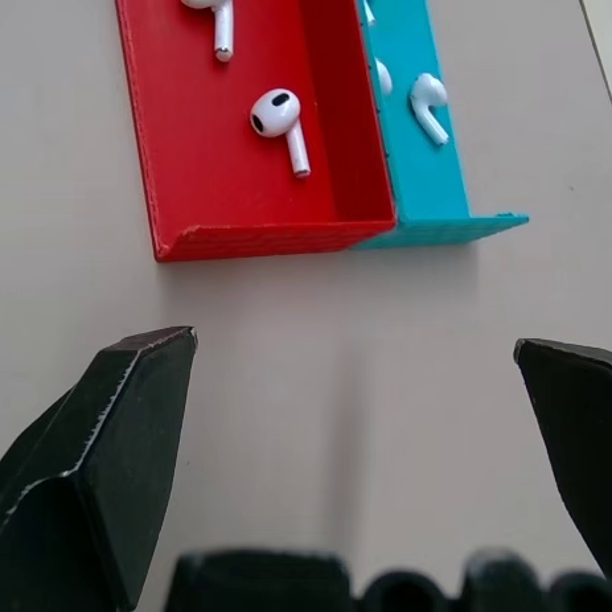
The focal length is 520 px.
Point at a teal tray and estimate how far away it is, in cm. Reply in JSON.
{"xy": [435, 191], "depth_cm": 23.1}
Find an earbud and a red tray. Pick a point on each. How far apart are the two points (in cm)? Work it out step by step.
Earbud: at (428, 93), depth ≈ 22.7 cm
Red tray: at (226, 197), depth ≈ 18.1 cm
Offset in the image plane ≈ 9.8 cm
Depth offset = 22.7 − 18.1 = 4.6 cm
Total distance = √(offset in the image plane² + depth offset²) = √(9.8² + 4.6²) = 10.8 cm
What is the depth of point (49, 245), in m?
0.150
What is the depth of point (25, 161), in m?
0.151
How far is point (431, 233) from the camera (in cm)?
20.8
